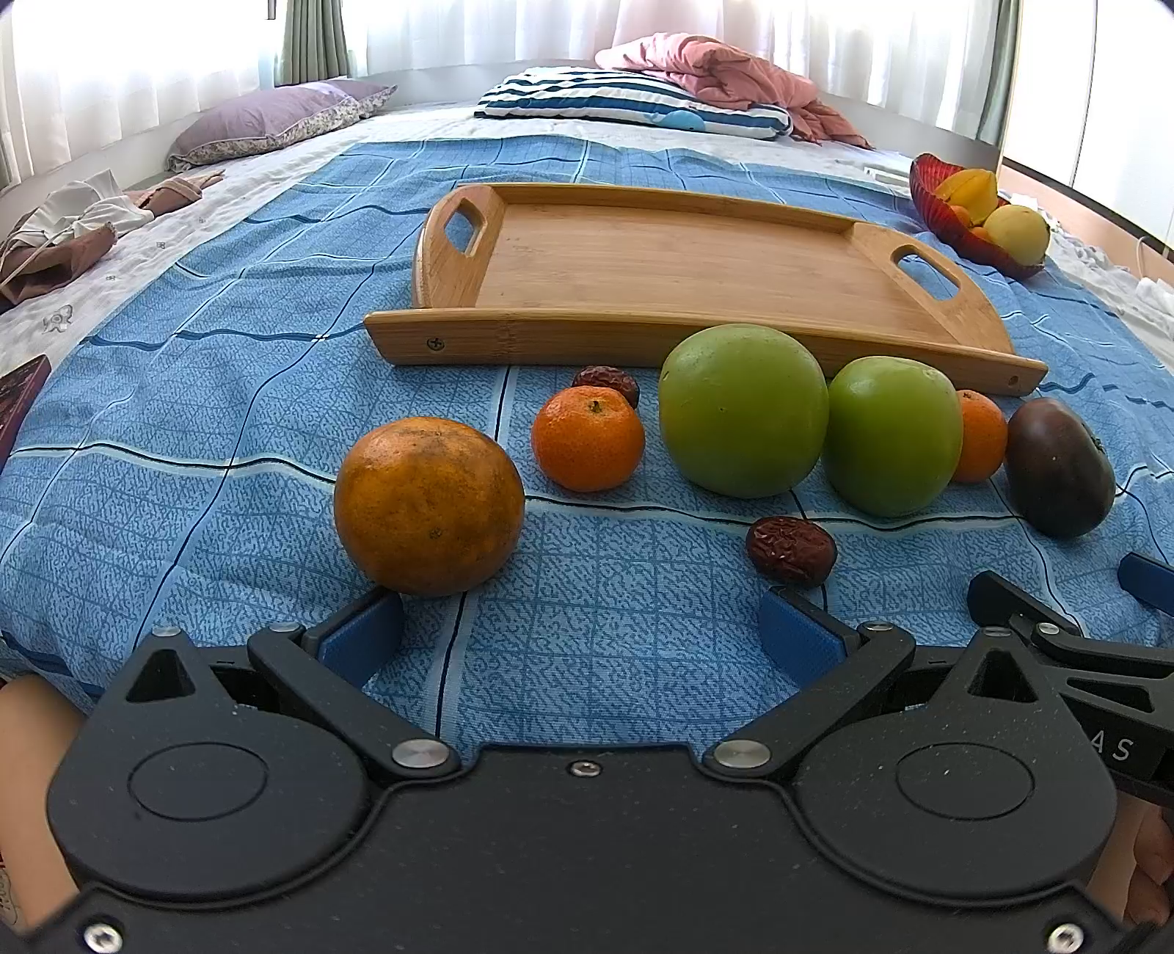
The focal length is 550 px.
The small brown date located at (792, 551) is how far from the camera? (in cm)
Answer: The camera is 15.1 cm from the small brown date located at (792, 551).
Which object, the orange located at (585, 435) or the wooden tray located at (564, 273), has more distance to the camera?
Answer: My answer is the wooden tray.
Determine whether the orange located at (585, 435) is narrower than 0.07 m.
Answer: Yes.
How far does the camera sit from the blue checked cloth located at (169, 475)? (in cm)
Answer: I'd estimate 17.3 cm.
